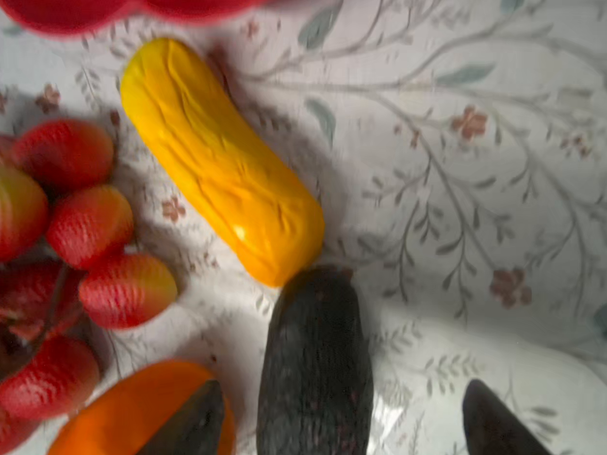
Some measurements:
camera depth of point column 505, row 425 = 2.7 inches
the avocado at column 313, row 332 depth value = 5.1 inches
camera-to-point column 401, row 422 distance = 6.3 inches
